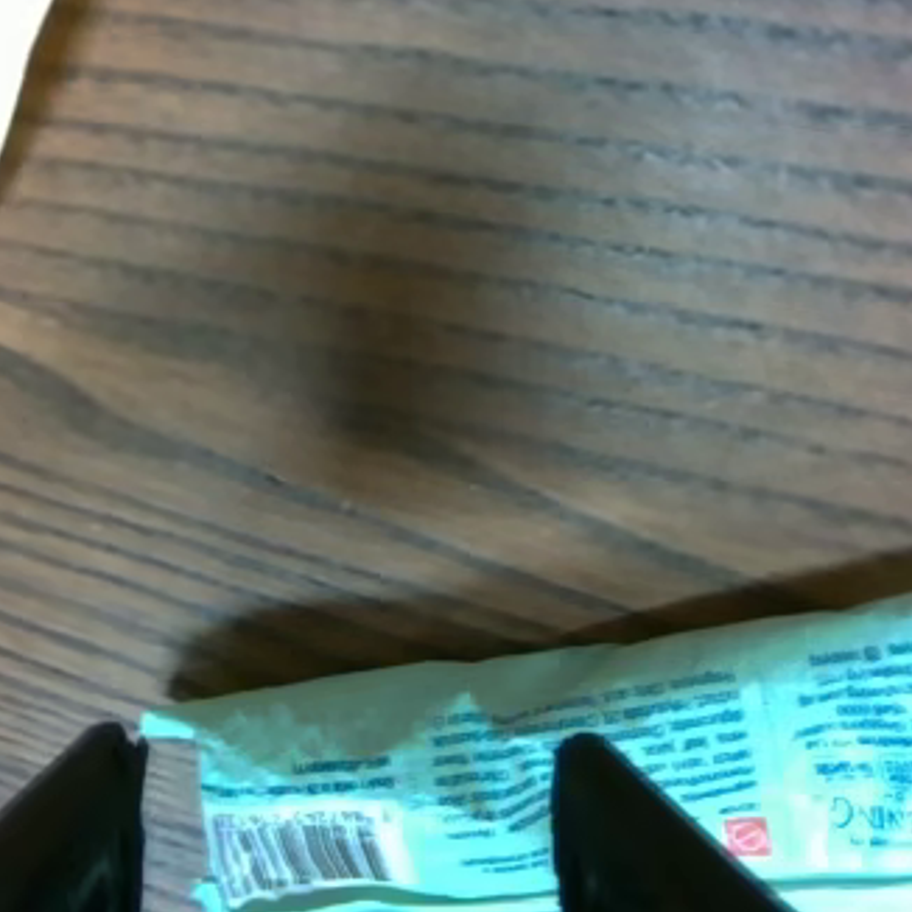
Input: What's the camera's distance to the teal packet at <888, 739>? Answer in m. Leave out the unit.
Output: 0.107
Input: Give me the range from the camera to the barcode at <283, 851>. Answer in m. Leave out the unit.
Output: 0.120
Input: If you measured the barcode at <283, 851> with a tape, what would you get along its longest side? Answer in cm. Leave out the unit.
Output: 2.5
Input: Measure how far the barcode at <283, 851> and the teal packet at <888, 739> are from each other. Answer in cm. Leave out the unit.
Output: 7.6
